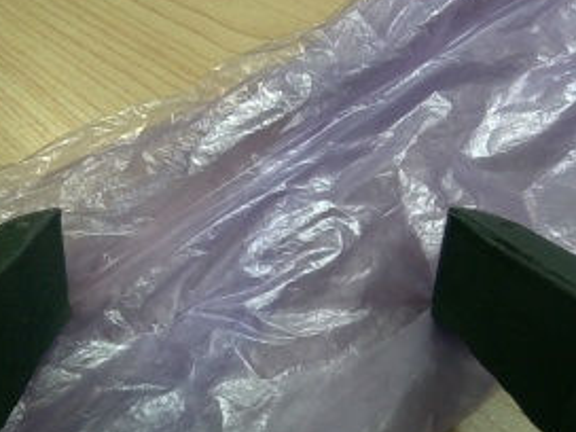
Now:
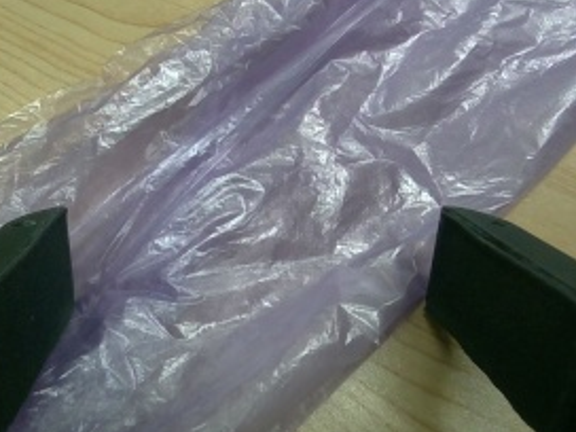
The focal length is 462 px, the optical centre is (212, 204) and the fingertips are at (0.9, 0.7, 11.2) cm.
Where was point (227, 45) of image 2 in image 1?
[328, 69]
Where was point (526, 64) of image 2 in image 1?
out of view
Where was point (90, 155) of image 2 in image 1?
[180, 170]
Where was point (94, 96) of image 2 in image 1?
[188, 109]
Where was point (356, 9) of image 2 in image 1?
[463, 39]
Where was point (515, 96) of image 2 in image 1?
out of view
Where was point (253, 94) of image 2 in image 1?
[352, 121]
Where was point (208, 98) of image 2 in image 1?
[304, 123]
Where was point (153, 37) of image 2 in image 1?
[253, 54]
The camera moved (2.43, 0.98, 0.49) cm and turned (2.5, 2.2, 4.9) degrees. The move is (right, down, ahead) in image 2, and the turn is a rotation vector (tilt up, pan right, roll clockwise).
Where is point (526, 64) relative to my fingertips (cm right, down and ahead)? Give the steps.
Same point in image 1: out of view, so can't triangulate
Depth ≈ 13.2 cm
Right of the camera ≈ 9.1 cm
Down from the camera ≈ -4.1 cm
Offset = (right, down, depth) - fingertips = (9.1, -4.1, 13.2) - (0.9, 0.7, 11.2) = (8.2, -4.8, 2.0) cm
Between the fingers? no
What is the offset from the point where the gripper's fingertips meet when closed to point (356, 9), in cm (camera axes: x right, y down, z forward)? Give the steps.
Same point in image 1: (463, 39)
Lens distortion: small
Without the rotation = (463, 39) rotated by (-2.5, -2.2, -4.9) degrees = (423, 45)
Shift in x = 423 - 356 = 67 px
Pixels from centre = 423 - 212 = 211 px
Depth = (focal length · move right - pixels from centre · move ahead) / shift = (462 · 2.43 - 211 · 0.49) / 67 = (1122.66 - 103.39) / 67 = 1019.27 / 67 = 15.2 cm
Right of the camera = (x - centre x) · depth / focal length = (356 - 212) · 15.2 / 462 = 4.7 cm
Down from the camera = (y - centre y) · depth / focal length = (9 - 204) · 15.2 / 462 = -6.4 cm
Offset = (right, down, depth) - fingertips = (4.7, -6.4, 15.2) - (0.9, 0.7, 11.2) = (3.8, -7.1, 4.0) cm
Between the fingers? no
